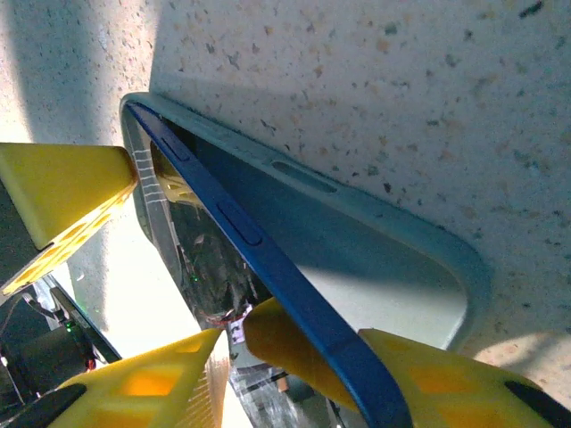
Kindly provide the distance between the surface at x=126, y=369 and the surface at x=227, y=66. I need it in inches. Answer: Roughly 3.6 inches.
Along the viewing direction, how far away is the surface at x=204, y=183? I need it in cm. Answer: I'd say 9.5 centimeters.
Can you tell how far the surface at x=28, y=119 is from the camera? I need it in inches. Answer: Its depth is about 11.7 inches.
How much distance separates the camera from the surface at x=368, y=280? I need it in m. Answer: 0.096 meters from the camera.
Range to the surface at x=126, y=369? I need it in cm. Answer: It's 7.0 centimeters away.
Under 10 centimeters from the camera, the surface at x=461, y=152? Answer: Yes.
